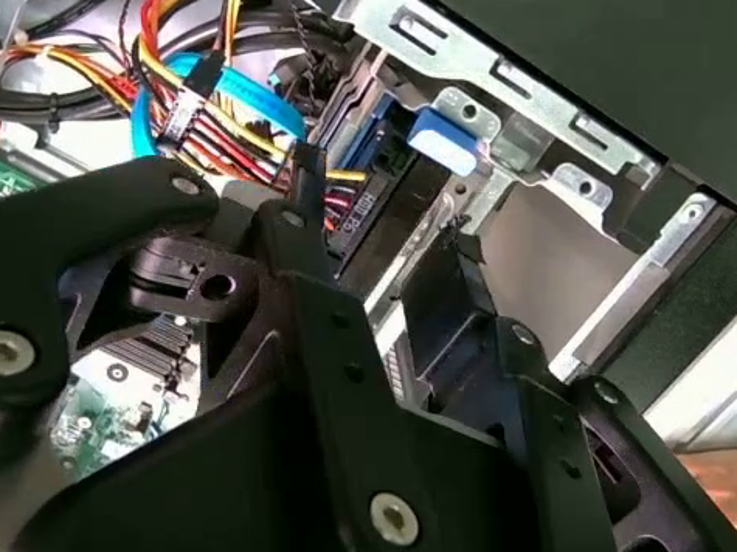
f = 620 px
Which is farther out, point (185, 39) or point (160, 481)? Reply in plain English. Point (185, 39) is the more distant one.
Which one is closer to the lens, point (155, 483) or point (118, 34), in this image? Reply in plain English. It's point (155, 483).
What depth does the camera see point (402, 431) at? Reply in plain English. About 77 mm.
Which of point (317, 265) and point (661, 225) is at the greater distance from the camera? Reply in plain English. point (661, 225)
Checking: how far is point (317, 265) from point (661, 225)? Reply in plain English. Roughly 92 mm.
